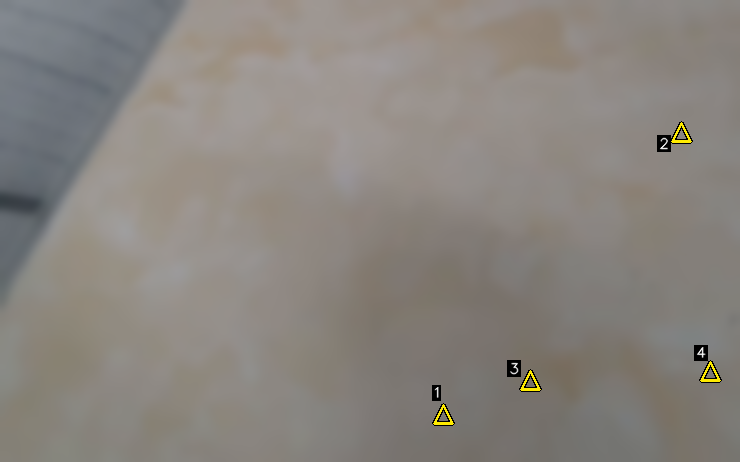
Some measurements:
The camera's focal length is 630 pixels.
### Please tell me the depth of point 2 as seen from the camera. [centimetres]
19.3cm

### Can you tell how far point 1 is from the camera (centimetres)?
17.9cm

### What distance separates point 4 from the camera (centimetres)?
17.0cm

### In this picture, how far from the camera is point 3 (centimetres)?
17.8cm

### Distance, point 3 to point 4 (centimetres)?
4.4cm

